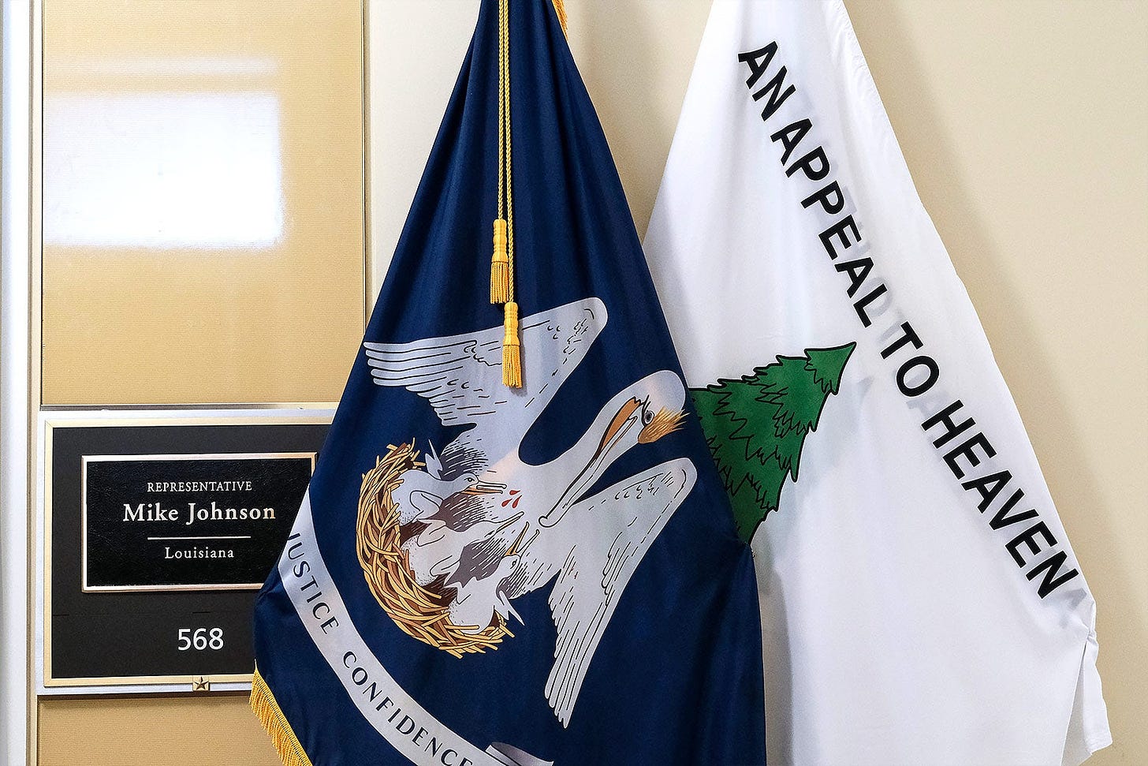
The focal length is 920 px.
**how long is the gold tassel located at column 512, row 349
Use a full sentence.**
At full length, the gold tassel located at column 512, row 349 measures close to 7.9 centimetres.

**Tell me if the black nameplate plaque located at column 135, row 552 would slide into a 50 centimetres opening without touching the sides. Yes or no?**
Yes

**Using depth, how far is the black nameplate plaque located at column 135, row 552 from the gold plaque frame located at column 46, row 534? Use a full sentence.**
As the crow flies, the black nameplate plaque located at column 135, row 552 to the gold plaque frame located at column 46, row 534 is 9.3 centimetres.

